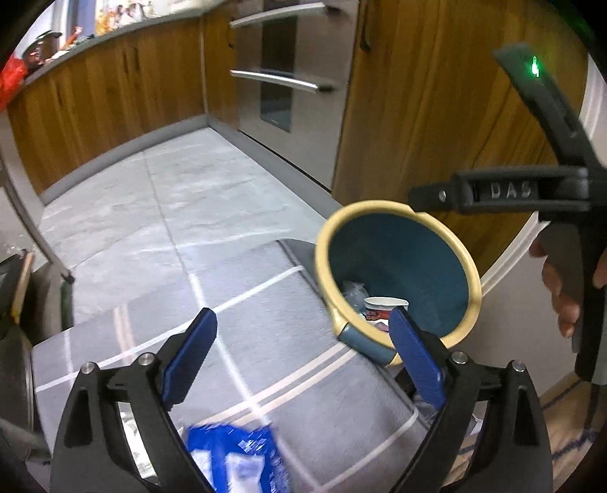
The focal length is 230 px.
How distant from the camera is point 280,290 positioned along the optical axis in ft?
0.96

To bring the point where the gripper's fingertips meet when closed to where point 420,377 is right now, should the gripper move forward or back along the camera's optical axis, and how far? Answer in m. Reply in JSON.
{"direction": "back", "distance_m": 0.058}

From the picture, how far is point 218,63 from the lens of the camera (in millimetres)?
800

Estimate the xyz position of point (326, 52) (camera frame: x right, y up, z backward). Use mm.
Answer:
(57, 457, -398)

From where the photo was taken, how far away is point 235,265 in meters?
0.31

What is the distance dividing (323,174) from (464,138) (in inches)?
16.12

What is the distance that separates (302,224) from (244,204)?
8.50 inches

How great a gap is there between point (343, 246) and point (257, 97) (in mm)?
666

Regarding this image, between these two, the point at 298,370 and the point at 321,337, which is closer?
the point at 298,370

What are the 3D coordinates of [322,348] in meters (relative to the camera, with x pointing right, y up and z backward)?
(0.023, -0.113, -0.245)

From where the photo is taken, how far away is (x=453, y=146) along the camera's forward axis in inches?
12.18

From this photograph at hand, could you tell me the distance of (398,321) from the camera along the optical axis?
102 millimetres

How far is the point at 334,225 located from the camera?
33.3 centimetres

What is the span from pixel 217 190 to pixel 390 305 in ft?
2.30

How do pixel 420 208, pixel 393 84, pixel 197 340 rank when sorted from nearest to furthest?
pixel 197 340, pixel 420 208, pixel 393 84

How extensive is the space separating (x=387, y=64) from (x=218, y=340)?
20.81 inches

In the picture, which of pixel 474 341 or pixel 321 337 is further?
pixel 474 341

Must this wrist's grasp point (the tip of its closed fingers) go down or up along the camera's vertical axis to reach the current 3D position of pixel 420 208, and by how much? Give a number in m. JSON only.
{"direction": "up", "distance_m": 0.062}

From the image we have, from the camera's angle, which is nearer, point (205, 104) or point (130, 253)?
point (130, 253)

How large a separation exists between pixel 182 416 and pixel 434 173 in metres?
0.53

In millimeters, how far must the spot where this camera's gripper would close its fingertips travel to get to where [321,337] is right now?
142

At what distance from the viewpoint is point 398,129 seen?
1.258ft

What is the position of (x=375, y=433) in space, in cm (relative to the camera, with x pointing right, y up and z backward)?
(7.8, -19.6, -17.9)

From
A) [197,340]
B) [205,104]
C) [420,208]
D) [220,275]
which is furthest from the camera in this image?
[205,104]

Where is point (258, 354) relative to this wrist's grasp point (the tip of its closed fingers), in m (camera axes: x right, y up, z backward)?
(-0.048, -0.083, -0.107)

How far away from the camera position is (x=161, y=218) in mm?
697

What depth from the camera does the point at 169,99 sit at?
957 mm
